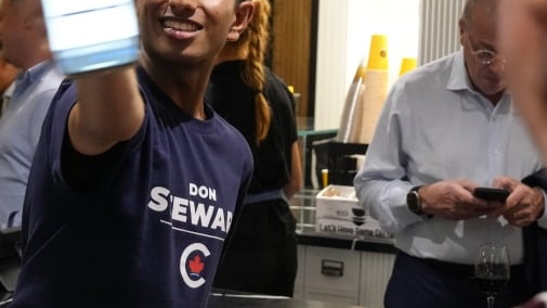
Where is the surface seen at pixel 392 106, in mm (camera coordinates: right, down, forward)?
(331, -131, 2664)

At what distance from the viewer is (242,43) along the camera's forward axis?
3.13 m

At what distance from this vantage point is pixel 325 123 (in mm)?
6131

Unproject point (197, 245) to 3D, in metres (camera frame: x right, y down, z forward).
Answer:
(-0.11, 0.13, 1.33)

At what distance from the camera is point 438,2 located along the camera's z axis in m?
3.22

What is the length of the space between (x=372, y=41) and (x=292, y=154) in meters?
1.40

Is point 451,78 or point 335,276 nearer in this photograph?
point 451,78

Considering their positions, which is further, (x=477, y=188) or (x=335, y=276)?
(x=335, y=276)

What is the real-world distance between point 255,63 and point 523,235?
110 centimetres

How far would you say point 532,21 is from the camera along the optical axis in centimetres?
42

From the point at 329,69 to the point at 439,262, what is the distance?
11.9 ft

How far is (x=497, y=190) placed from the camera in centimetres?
235

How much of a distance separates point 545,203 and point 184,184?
4.52 ft

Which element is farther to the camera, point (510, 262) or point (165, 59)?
point (510, 262)

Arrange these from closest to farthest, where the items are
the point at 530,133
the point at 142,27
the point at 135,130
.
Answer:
the point at 530,133, the point at 135,130, the point at 142,27

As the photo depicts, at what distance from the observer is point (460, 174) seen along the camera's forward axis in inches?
100

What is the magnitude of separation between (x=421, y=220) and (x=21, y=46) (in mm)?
1143

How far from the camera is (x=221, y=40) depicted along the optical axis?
144cm

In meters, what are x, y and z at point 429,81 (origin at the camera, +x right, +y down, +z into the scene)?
(0.43, -0.20, 2.64)

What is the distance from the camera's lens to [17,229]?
2386 millimetres

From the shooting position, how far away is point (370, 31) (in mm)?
6323

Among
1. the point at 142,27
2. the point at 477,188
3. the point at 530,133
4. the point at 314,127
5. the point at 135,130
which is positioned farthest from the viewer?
the point at 314,127

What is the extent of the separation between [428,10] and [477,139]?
83 cm
